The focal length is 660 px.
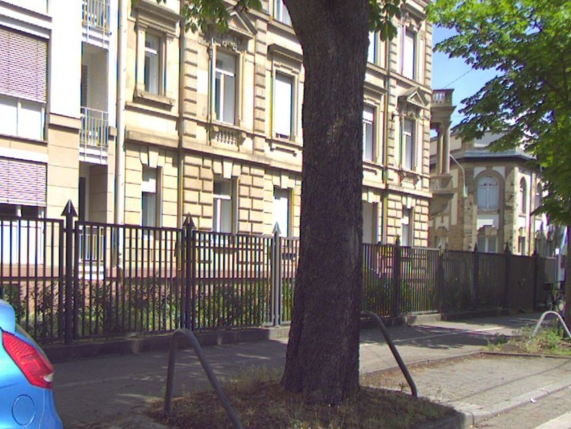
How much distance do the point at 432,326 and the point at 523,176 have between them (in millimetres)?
29205

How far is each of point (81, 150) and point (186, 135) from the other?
3784 millimetres

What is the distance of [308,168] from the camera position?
6.66 meters

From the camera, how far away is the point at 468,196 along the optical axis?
140 feet

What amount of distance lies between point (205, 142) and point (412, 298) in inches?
288

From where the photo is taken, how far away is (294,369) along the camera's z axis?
265 inches

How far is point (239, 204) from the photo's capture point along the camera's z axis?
21.5 m

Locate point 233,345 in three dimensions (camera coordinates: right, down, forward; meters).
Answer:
(-0.89, 2.16, 11.39)

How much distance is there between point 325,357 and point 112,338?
4.62 m

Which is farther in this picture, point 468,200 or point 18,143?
point 468,200

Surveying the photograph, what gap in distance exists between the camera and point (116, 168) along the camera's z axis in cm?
1755

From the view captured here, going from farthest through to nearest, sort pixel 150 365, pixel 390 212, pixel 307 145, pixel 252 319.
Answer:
1. pixel 390 212
2. pixel 252 319
3. pixel 150 365
4. pixel 307 145

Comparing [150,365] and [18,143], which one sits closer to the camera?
[150,365]

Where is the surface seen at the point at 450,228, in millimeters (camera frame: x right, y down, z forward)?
(9888, 973, 43917)

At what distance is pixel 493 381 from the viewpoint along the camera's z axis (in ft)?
32.0

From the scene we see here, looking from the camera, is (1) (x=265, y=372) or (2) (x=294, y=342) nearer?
(2) (x=294, y=342)

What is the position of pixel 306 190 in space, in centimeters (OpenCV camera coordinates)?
(18, -22, 674)

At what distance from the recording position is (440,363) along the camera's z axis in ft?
36.8

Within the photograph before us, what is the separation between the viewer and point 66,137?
636 inches

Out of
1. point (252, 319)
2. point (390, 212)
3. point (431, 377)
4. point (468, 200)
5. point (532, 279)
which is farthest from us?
point (468, 200)

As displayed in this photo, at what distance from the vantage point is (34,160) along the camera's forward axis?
50.6 feet

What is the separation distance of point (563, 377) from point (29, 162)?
11693mm

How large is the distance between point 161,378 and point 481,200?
123 ft
